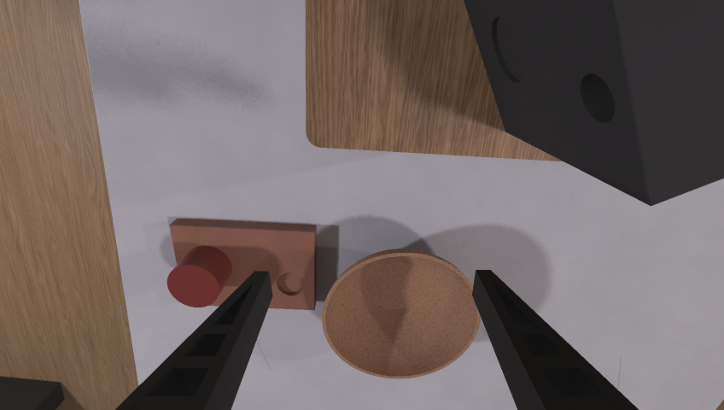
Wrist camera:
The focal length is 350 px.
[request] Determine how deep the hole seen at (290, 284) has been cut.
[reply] 5 mm
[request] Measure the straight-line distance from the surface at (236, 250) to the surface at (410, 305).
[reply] 169 mm
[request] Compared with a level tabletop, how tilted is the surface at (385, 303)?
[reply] 2°
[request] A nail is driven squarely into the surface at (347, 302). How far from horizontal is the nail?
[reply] 41°
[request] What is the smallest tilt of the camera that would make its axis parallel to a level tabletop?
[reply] 67°
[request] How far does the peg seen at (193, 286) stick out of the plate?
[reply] 30 mm
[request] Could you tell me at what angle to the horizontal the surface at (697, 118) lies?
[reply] 0°
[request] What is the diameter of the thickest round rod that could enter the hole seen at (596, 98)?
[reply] 21 mm
